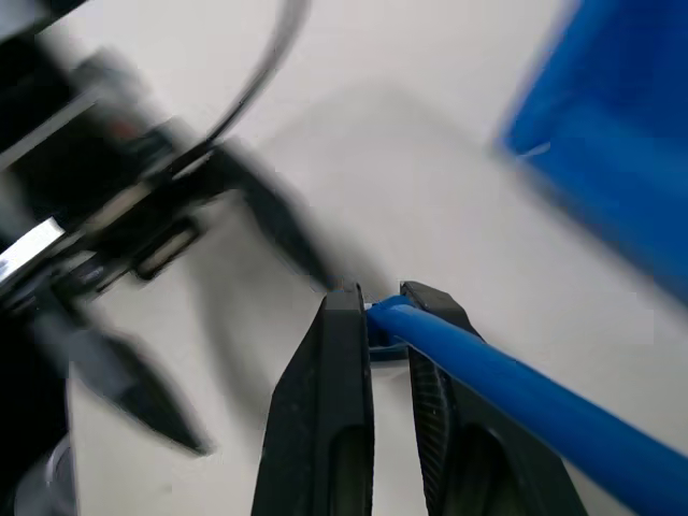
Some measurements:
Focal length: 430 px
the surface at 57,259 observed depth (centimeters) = 14.1
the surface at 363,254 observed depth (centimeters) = 20.1
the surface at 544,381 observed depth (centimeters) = 5.1
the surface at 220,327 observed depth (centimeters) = 20.6
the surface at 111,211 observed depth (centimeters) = 14.4
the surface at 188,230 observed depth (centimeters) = 17.3
